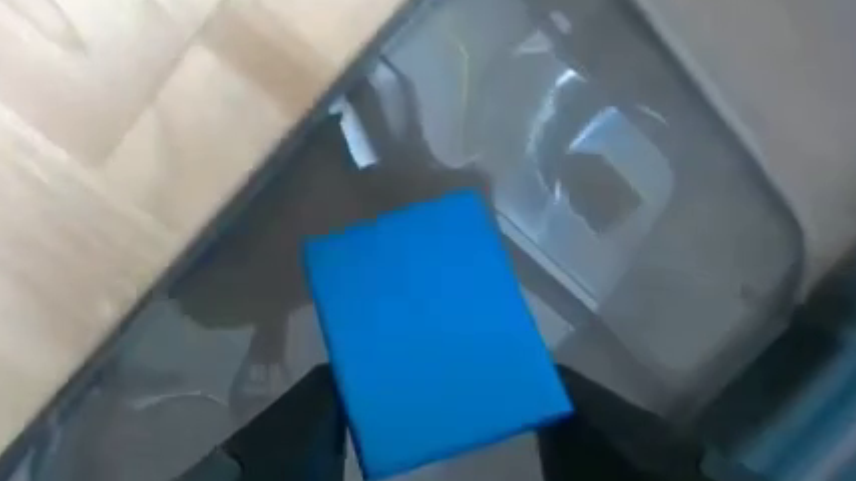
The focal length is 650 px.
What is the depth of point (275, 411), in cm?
8.5
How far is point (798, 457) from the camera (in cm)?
15.7
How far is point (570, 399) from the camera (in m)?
0.090
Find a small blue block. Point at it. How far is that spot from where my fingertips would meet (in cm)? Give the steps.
Where the fingertips would meet: pixel (445, 390), depth ≈ 10.9 cm
Small blue block: pixel (450, 385), depth ≈ 8.7 cm
Ahead = object depth - fingertip depth = 8.7 - 10.9 = -2.2 cm
Right of the fingertips ≈ -0.1 cm
Down from the fingertips ≈ -0.4 cm
Straight-line distance = √(ahead² + right² + down²) = √((-2.2)² + (-0.1)² + (-0.4)²) = 2.2 cm
